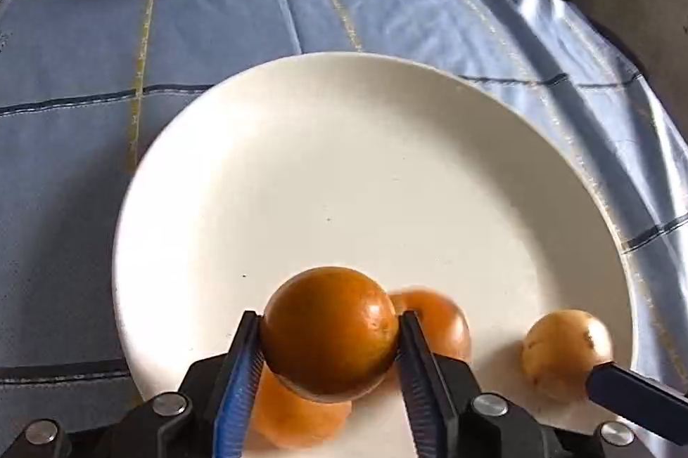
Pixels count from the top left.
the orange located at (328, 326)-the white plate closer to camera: The orange
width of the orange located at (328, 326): 4 cm
